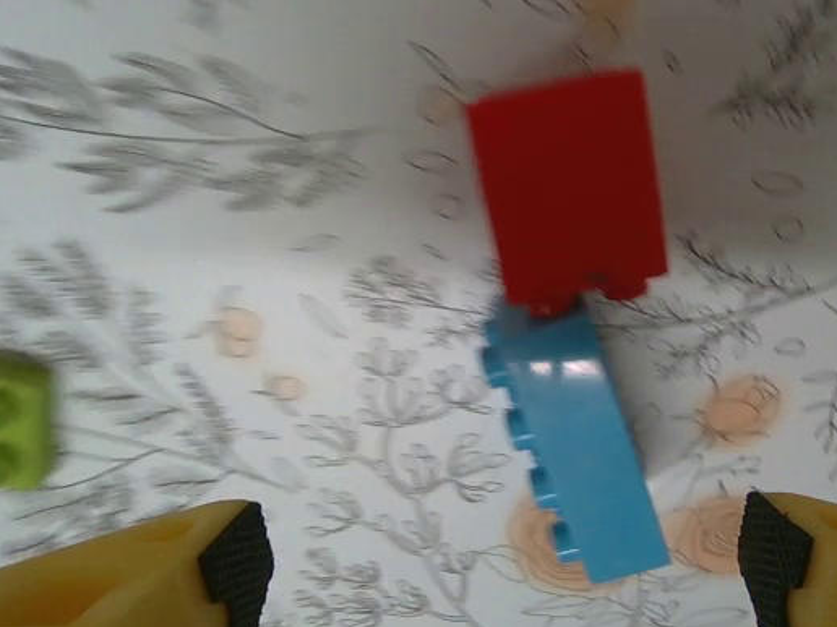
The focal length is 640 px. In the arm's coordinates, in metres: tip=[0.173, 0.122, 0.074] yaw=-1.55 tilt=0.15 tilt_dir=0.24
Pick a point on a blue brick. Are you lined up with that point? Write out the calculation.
Blue brick: at (576, 456)
Going straight down, the gripper lands at: (506, 408)
Error right in the picture ≈ 0.014 m
Error up in the picture ≈ -0.011 m
Picture right, in the arm's axes = (cos(yaw), sin(yaw)) = (cos(-1.55), sin(-1.55)) = (0.021, -1.000)
Picture up, in the arm's axes = (-sin(yaw), cos(yaw)) = (1.000, 0.021)
Move = error right × picture right + error up × picture up = 0.014 × (0.021, -1.000) + (-0.011) × (1.000, 0.021) = (-0.011, -0.014) m
New position = tip + move = (0.173, 0.122) + (-0.011, -0.014) = (0.162, 0.108) m
Distance to move = √((-0.011)² + (-0.014)²) = 0.018 m
Lined up (within 0.02 m)? 0.018 < 0.02, so yes
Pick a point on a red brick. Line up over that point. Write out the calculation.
Red brick: at (566, 183)
Going straight down, the gripper lands at: (506, 408)
Error right in the picture ≈ 0.011 m
Error up in the picture ≈ 0.046 m
Picture right, in the arm's axes = (cos(yaw), sin(yaw)) = (cos(-1.55), sin(-1.55)) = (0.021, -1.000)
Picture up, in the arm's axes = (-sin(yaw), cos(yaw)) = (1.000, 0.021)
Move = error right × picture right + error up × picture up = 0.011 × (0.021, -1.000) + 0.046 × (1.000, 0.021) = (0.046, -0.010) m
New position = tip + move = (0.173, 0.122) + (0.046, -0.010) = (0.219, 0.112) m
Distance to move = √(0.046² + (-0.010)²) = 0.047 m
Lined up before the move (within 0.02 m)? 0.047 ≥ 0.02, so no
